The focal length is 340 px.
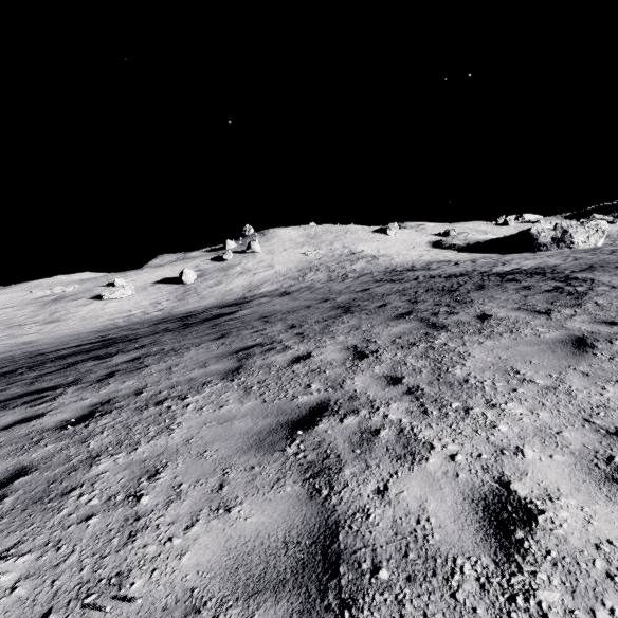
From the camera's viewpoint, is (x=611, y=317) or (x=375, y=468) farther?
(x=611, y=317)

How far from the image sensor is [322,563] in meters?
1.94

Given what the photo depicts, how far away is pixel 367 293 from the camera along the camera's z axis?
16.6m

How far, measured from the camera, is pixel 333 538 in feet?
6.89

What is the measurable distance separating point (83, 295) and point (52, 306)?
205 inches

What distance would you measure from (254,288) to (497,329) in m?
35.5

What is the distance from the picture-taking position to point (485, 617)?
62.7 inches

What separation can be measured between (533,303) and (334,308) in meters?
6.31

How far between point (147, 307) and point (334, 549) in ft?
133

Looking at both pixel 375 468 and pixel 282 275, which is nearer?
pixel 375 468

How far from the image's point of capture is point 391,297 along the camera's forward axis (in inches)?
516

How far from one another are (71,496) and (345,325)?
21.4ft

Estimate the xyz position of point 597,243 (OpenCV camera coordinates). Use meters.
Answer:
(48.37, -10.99, 57.42)

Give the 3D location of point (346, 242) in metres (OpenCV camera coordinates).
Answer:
(7.73, -13.79, 70.12)

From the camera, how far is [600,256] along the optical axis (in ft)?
53.2

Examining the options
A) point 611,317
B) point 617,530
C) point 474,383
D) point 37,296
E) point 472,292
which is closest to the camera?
point 617,530

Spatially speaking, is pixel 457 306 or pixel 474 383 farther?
pixel 457 306

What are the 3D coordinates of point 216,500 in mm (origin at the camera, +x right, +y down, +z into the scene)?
(-690, 1415, 2540)

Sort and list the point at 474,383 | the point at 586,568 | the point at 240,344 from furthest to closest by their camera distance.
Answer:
1. the point at 240,344
2. the point at 474,383
3. the point at 586,568

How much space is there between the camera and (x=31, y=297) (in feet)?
146

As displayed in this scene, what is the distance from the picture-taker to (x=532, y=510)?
2.16 m

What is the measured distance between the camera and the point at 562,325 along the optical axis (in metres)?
5.91

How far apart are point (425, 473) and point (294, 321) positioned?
27.8 feet
